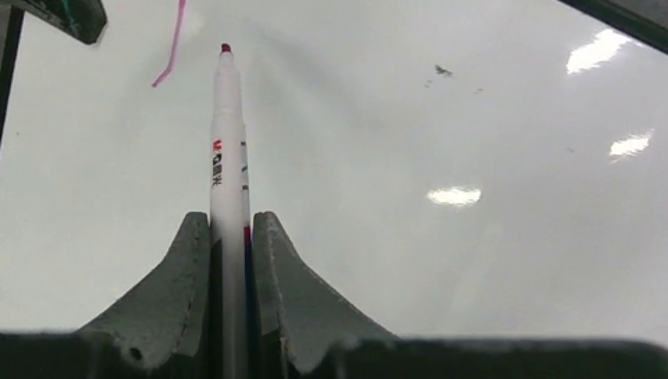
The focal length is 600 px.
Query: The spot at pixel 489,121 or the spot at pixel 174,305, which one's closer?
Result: the spot at pixel 174,305
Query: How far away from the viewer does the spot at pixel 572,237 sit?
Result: 8.8 inches
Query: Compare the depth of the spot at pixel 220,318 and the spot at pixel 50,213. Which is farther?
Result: the spot at pixel 50,213
